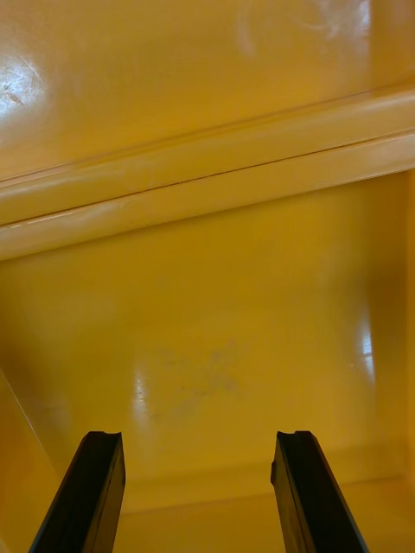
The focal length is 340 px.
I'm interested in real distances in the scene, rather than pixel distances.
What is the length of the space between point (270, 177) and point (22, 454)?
0.277 metres

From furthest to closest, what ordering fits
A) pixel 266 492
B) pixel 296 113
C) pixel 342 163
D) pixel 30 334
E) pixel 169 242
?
pixel 266 492
pixel 30 334
pixel 169 242
pixel 296 113
pixel 342 163

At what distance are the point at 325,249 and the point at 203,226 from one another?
0.081 m

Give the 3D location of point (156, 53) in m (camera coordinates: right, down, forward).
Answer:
(-0.024, -0.121, 0.184)

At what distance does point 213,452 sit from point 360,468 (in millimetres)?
129

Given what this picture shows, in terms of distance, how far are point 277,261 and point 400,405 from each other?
0.162m

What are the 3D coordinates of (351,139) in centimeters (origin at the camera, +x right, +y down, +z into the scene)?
(6.4, -5.8, 14.4)

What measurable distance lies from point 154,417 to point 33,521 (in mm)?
121

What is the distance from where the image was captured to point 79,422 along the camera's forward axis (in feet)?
0.907

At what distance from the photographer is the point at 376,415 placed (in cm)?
27.3

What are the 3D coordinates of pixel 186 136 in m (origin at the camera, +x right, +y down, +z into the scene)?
(-0.008, -0.082, 0.199)

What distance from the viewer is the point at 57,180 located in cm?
14.9

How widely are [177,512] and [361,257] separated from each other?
0.273 m

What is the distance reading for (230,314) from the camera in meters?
0.241

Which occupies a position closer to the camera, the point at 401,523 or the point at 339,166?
the point at 339,166

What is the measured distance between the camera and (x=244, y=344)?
0.818 feet

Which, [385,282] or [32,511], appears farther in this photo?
[32,511]

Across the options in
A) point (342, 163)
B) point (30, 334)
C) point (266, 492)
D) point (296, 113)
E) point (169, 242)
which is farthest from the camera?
point (266, 492)

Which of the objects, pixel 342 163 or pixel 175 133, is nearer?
pixel 342 163

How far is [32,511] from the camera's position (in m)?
0.264

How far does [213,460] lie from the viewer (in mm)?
291

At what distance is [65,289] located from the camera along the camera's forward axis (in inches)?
9.22

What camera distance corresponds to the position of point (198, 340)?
24.8cm
